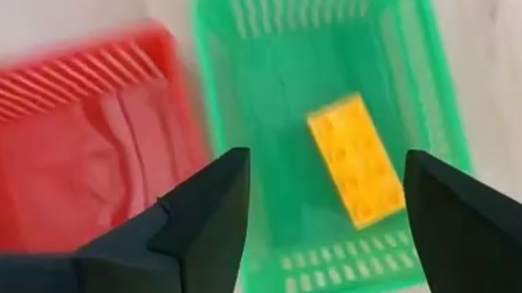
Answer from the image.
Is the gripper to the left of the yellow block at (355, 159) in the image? yes
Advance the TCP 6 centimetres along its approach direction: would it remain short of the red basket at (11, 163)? yes
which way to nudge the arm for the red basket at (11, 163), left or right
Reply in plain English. Confirmed: left.
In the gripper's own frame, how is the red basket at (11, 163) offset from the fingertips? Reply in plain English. The TCP reaches the red basket at (11, 163) after a tool-frame translation of 16.9 centimetres to the left, 6.9 centimetres down and 12.5 centimetres forward.
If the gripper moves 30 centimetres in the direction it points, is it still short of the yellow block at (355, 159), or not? no
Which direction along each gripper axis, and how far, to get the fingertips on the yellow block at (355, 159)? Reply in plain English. Move 2.6 centimetres to the right, 6.2 centimetres down and 11.9 centimetres forward.
